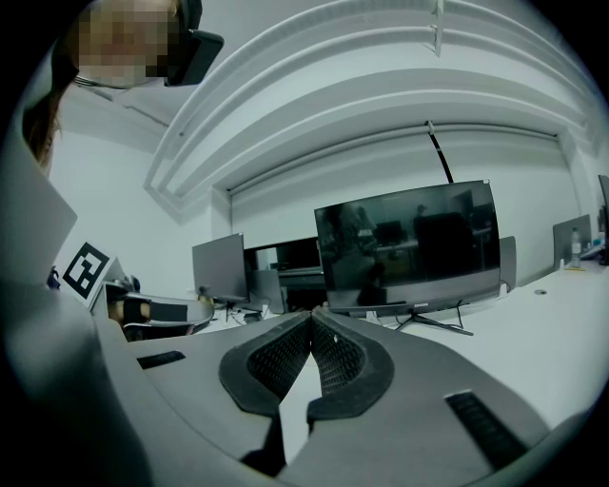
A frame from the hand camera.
**Question:** How far away does the spot at pixel (300, 346) sit from the point where this was shot?
**Answer:** Around 8.7 centimeters.

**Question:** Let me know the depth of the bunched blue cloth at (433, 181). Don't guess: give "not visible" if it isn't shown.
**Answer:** not visible

**Question:** Point to a stand, then give the depth in cm. Don't guess: give "not visible" if it isn't shown.
**Answer:** (415, 319), 41.2 centimeters

